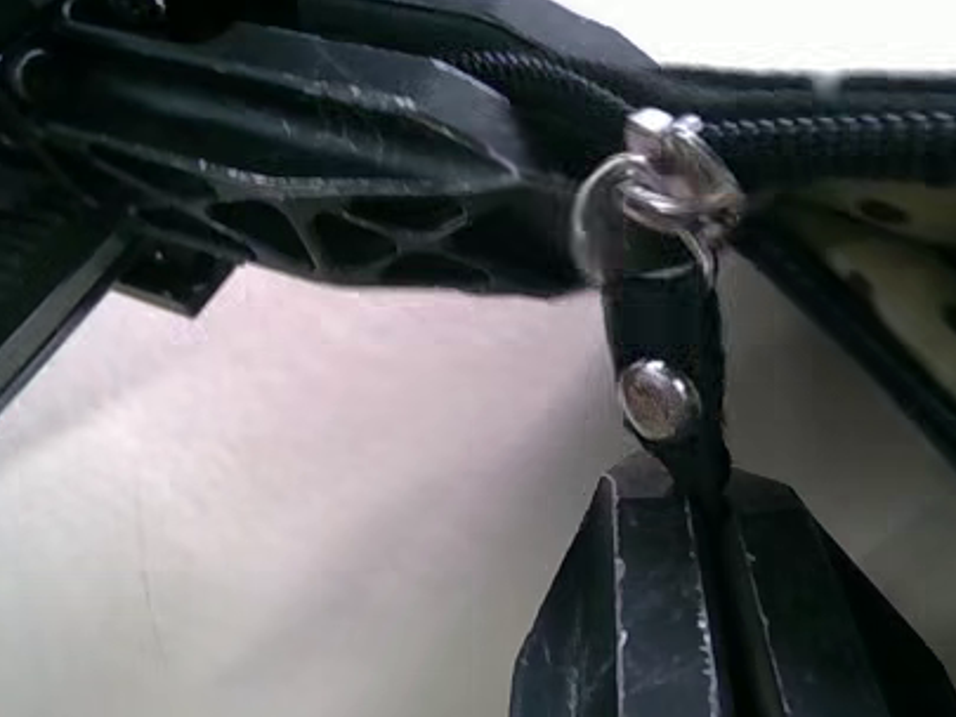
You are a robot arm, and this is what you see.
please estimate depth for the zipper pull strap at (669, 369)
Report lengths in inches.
About 3.0 inches
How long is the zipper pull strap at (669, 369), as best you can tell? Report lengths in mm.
About 19 millimetres
